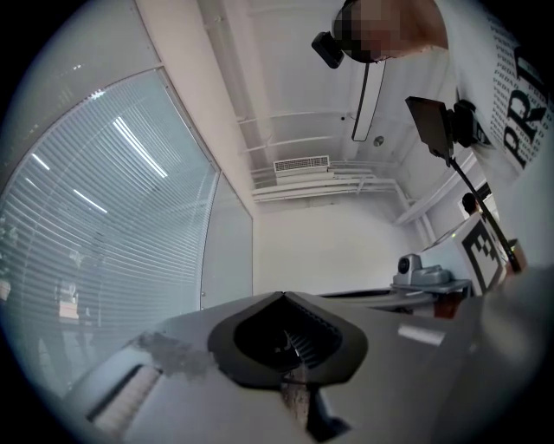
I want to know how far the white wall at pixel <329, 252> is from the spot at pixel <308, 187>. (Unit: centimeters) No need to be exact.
127
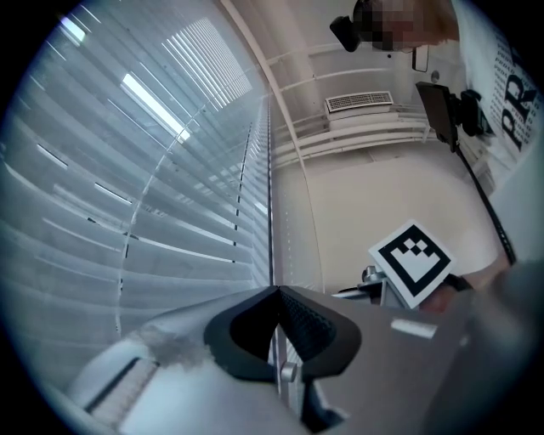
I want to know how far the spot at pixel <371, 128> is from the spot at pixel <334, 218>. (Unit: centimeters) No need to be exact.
137
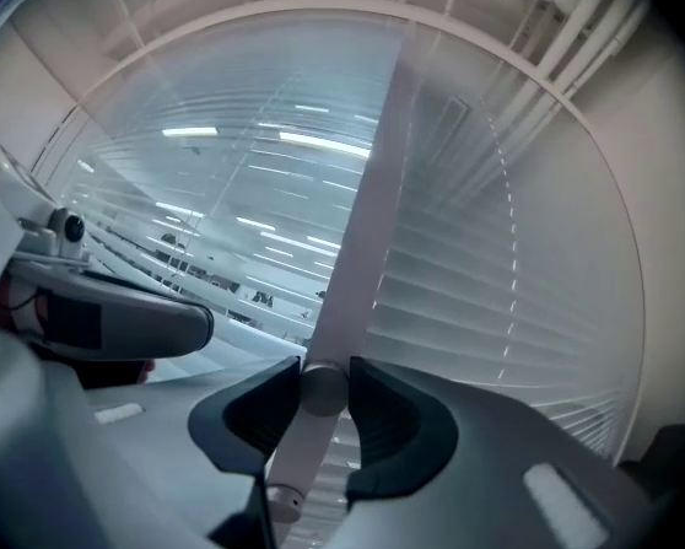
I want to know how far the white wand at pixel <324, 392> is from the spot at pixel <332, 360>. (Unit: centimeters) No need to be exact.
2
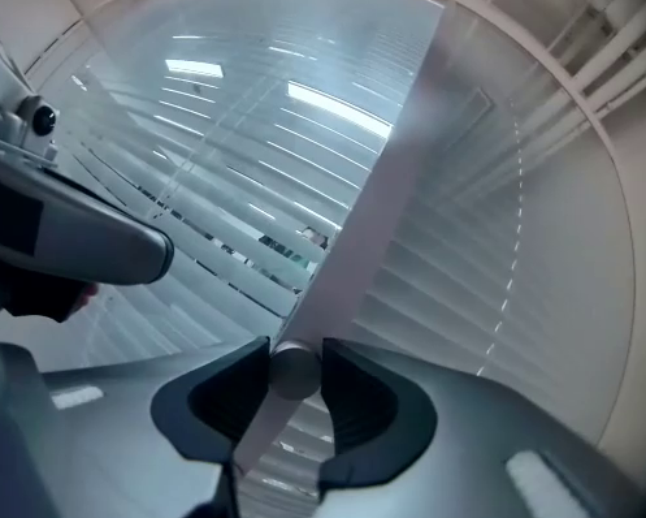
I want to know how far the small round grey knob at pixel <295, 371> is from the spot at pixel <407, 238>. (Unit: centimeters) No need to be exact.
13
